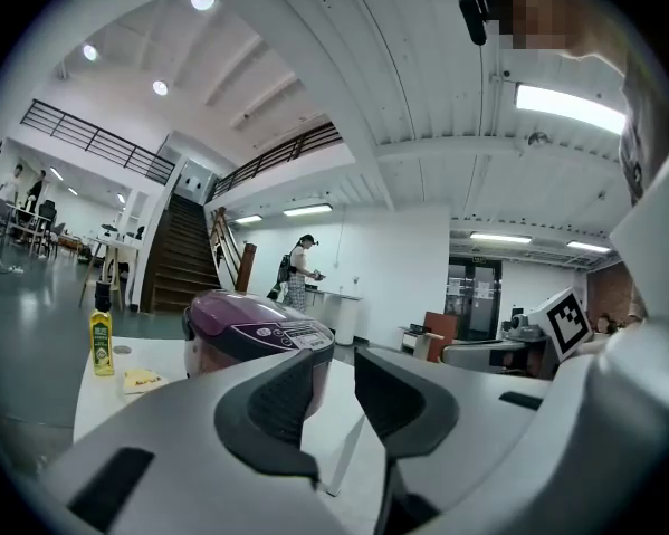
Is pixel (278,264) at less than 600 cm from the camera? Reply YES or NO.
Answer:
YES
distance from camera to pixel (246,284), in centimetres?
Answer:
260
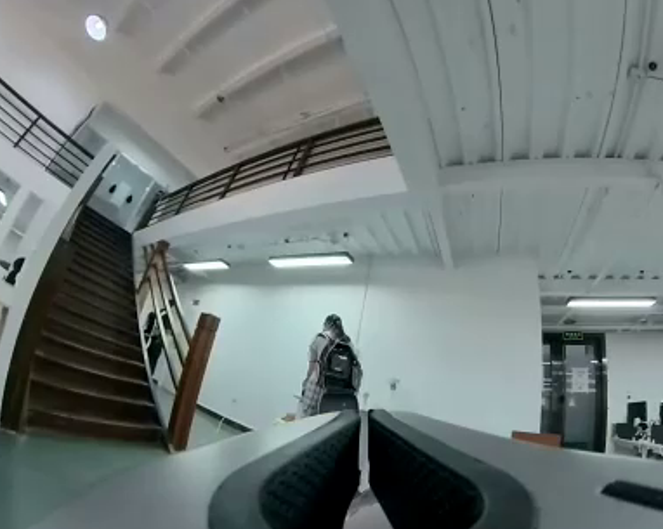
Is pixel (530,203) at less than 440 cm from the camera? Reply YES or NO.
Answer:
YES
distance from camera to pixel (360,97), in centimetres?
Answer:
491
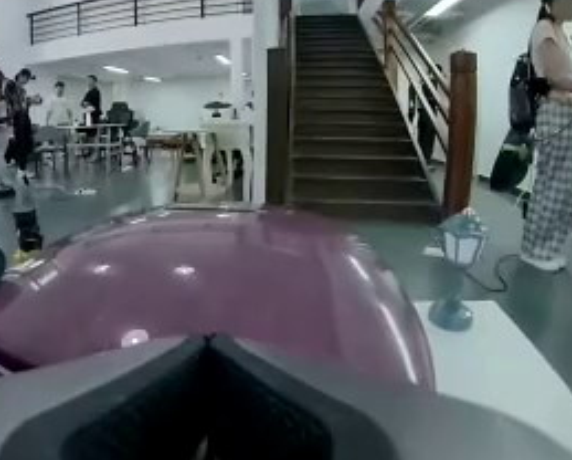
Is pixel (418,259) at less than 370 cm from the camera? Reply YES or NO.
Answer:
YES
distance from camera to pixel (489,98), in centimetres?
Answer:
384
